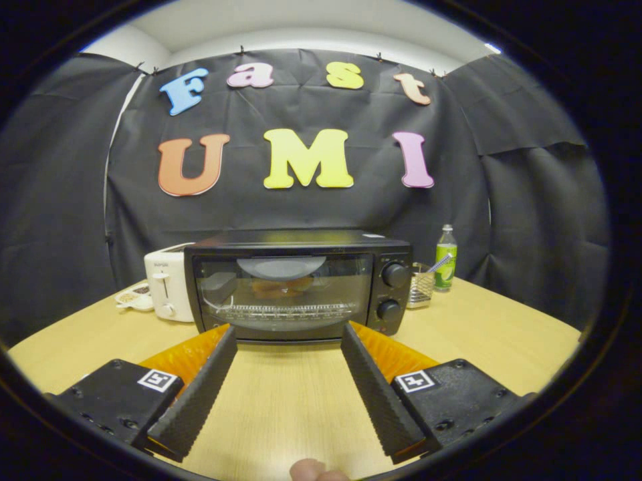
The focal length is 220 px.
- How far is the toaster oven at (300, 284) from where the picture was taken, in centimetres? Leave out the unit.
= 29.4
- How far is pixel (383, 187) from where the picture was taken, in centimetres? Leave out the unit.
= 80.2
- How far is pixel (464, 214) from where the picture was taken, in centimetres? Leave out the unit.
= 86.5
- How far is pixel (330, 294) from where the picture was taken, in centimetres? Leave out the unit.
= 30.4
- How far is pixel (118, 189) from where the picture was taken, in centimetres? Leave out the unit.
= 58.9
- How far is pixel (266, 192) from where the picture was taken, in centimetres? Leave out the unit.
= 76.2
